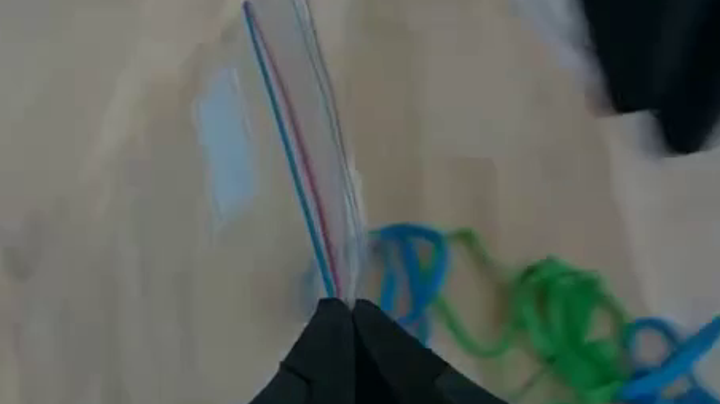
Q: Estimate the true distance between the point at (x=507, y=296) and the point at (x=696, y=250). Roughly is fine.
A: roughly 140 millimetres
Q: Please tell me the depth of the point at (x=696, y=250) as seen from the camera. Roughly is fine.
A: roughly 325 millimetres
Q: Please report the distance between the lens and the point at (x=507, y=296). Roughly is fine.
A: roughly 266 millimetres
